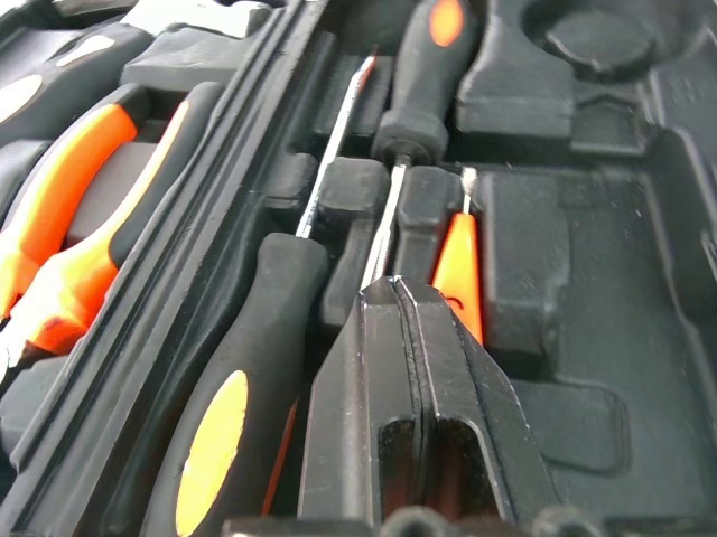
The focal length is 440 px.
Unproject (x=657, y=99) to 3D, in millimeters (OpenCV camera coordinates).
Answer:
(89, -51, 131)

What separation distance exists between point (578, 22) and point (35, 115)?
19.6 cm

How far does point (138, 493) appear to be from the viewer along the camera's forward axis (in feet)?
0.281

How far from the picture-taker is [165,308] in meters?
0.100

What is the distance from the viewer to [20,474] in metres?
0.082

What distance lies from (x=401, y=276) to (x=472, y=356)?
1.28 inches

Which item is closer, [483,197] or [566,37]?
[483,197]

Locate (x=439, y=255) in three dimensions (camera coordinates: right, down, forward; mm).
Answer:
(20, -3, 111)

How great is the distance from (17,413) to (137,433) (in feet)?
0.090

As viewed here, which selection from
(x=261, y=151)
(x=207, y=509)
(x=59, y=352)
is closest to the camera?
(x=207, y=509)

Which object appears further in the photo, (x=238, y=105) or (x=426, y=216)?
(x=238, y=105)

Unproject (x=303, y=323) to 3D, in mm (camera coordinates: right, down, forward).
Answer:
(-13, 13, 106)

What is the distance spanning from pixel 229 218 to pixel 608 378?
0.101 metres

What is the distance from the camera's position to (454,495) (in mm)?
60

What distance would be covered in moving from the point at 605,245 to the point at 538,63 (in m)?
0.065

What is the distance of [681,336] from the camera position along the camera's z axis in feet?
0.347

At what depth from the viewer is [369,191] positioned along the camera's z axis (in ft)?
0.394

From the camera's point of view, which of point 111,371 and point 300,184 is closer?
point 111,371

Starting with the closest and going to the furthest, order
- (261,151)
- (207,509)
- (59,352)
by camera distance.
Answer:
1. (207,509)
2. (59,352)
3. (261,151)

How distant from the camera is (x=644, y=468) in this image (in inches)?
3.62

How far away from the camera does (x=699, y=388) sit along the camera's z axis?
99 mm

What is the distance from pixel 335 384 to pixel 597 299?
0.080m

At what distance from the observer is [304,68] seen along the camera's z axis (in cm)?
15.3
